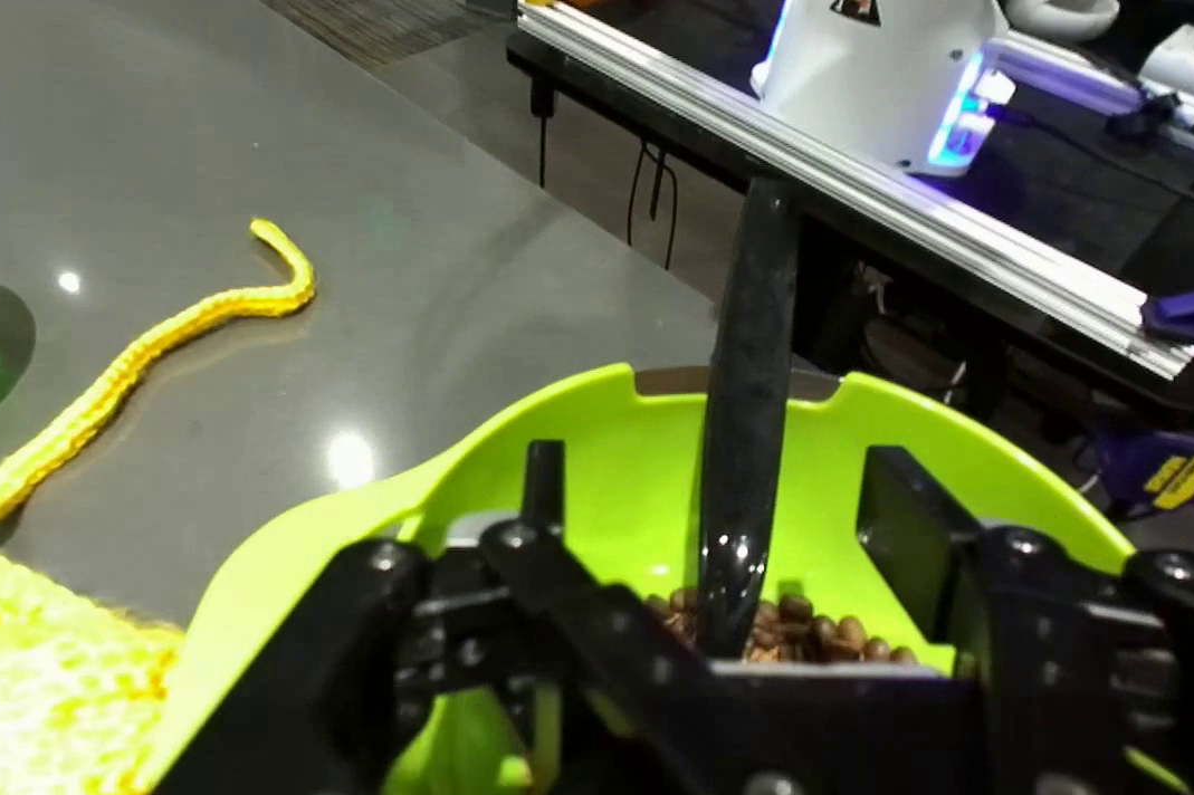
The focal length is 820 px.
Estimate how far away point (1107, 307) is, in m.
0.477
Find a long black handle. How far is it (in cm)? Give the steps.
Pixel: (747, 392)
Edges: (705, 414), (785, 423)
Size in pixels = √((785 - 705)² + (423 - 414)²) = 81 px
Actual size ≈ 2.2 cm
Depth = focal length × actual size / size in pixels = 820 × 2.2 / 81 = 22.3 cm
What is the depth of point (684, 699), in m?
0.081
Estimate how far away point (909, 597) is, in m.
0.144
